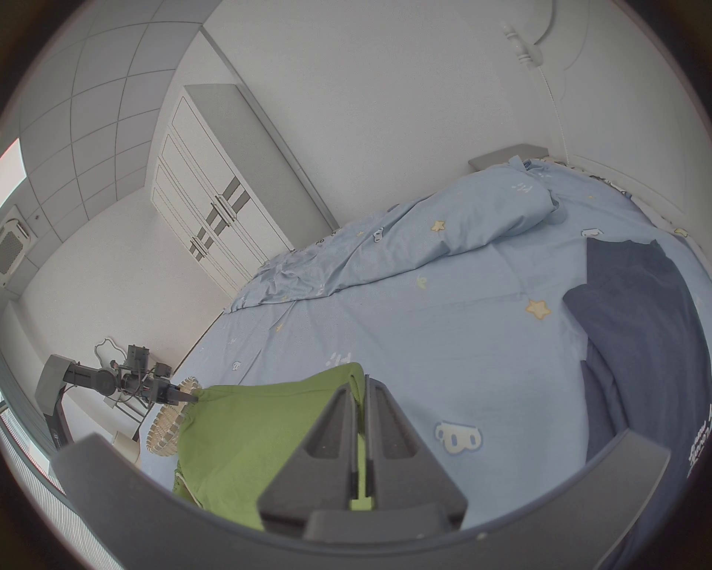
Tell me how far into the scene the spot at (481,150) sits, measured from the camera. (Unit: inches)
=> around 35.7in
Tell me how far it is between the spot at (481,150) and the spot at (514,312). (Unit: inches)
=> around 49.2in
Say the depth of the spot at (514,312). (Unit: inches)
=> around 8.7in
Depth reading at the spot at (366,273), in inches?
=> around 19.4in
